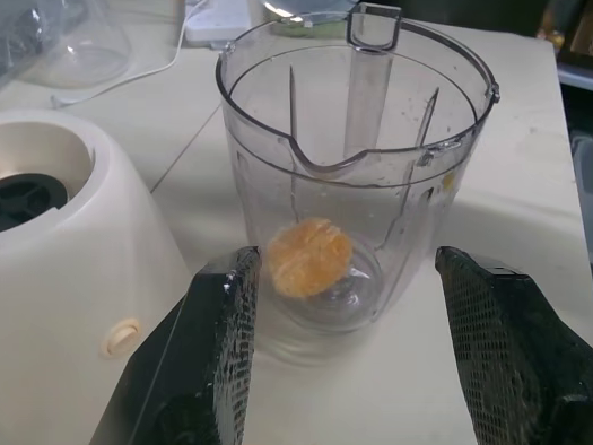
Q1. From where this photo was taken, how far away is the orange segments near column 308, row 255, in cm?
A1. 22.8

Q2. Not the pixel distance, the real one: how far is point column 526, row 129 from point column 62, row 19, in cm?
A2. 53.4

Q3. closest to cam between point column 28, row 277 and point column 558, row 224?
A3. point column 28, row 277

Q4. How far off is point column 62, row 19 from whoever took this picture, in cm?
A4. 50.2

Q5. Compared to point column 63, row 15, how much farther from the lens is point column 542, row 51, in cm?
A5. 17.2

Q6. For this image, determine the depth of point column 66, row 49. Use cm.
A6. 52.6

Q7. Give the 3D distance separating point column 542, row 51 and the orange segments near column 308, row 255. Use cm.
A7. 64.5

